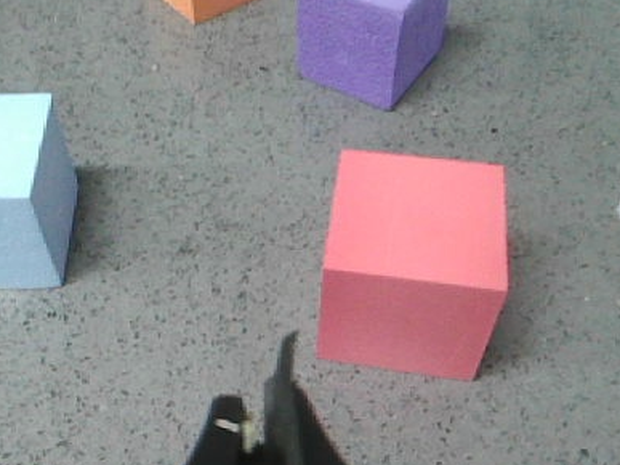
Query: How far is the surface at (359, 343) from me, looking through this camera? Roughly is fine. Reply in plain English.
Result: From where the picture was taken, the surface at (359, 343) is about 300 millimetres away.
Query: What's the depth of the surface at (571, 116) in this frame? Roughly is fine. Reply in plain English.
Result: From the look of it, the surface at (571, 116) is 413 millimetres from the camera.
Query: Where along the depth axis is the surface at (287, 206), counting from the camera? Roughly is fine. Reply in plain English.
Result: In this image, the depth of the surface at (287, 206) is roughly 367 millimetres.
Query: Which is more close to camera, the surface at (106, 406) or the surface at (550, 98)? Reply in plain English.
Result: Between the surface at (106, 406) and the surface at (550, 98), the one that comes first in depth is the surface at (106, 406).
Query: Based on this photo, what's the distance between the surface at (287, 206) and the surface at (106, 406)? Roughly is fine. Reply in plain English.
Result: The real-world distance between the surface at (287, 206) and the surface at (106, 406) is approximately 125 millimetres.
Query: The surface at (571, 116) to the surface at (359, 343), how far? Roughly is fine. Reply in plain English.
Result: A straight line from the surface at (571, 116) to the surface at (359, 343) would be 188 millimetres long.
